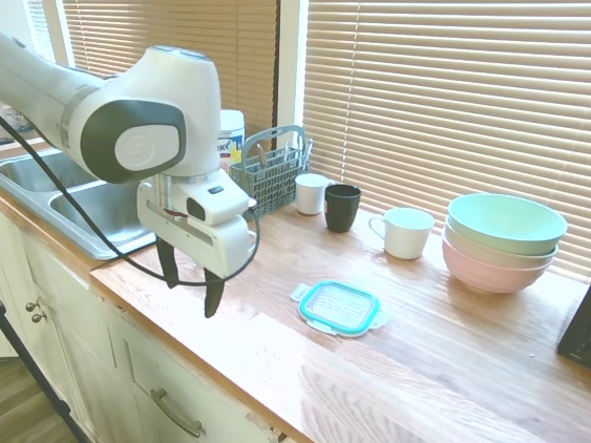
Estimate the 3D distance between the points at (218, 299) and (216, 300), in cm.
0.4
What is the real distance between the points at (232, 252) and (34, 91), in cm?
27.2
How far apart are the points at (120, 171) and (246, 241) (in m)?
0.17
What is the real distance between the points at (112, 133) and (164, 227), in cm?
20.9
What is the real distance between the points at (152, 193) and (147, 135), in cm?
17.0
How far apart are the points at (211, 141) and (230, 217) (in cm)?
9.0
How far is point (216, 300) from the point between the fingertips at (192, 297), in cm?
5.6
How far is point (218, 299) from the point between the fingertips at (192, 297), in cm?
5.6
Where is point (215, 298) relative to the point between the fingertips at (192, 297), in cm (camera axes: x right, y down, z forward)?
4.0, -0.4, -4.5
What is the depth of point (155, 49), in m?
0.42
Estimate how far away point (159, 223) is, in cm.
57.7
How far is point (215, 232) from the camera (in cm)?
48.0
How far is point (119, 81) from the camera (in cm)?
40.3
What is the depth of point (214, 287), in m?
0.56
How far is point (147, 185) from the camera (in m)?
0.56
